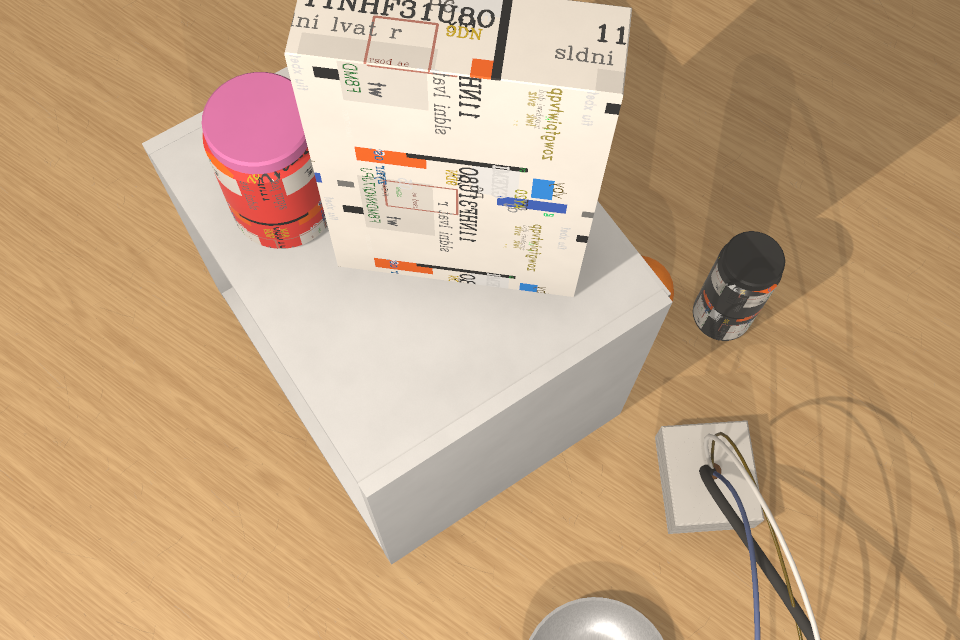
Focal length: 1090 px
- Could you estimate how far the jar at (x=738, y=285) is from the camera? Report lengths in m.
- around 1.055 meters
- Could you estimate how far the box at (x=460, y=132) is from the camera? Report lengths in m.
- around 0.658 meters
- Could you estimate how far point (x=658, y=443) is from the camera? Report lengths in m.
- around 1.123 meters
